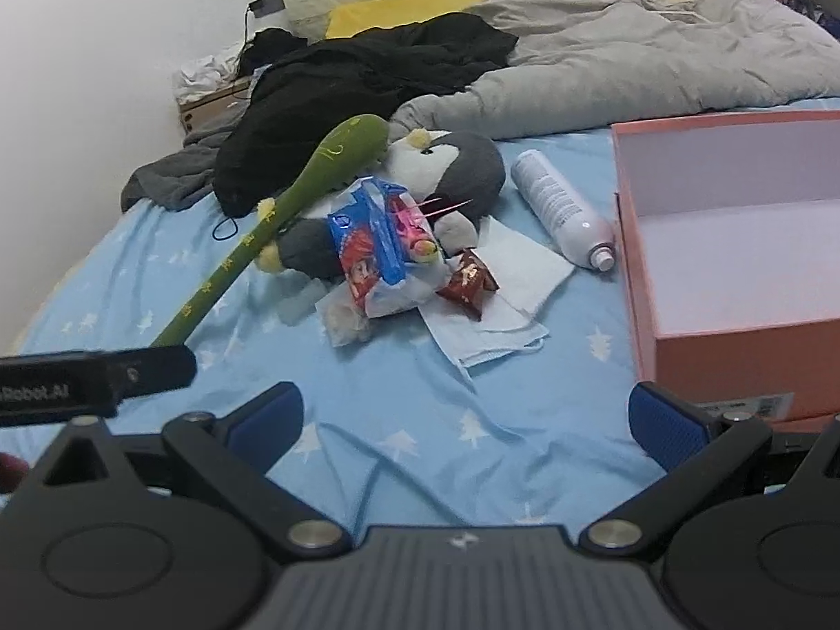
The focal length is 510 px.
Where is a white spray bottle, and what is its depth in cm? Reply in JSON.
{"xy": [560, 209], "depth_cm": 53.3}
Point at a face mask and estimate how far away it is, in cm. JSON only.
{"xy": [493, 336], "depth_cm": 45.8}
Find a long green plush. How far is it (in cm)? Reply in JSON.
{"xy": [293, 198], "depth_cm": 56.3}
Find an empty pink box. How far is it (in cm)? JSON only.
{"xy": [802, 251], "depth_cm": 45.2}
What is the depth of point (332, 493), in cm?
35.0
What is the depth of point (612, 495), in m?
0.307
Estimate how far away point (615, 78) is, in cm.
73.8
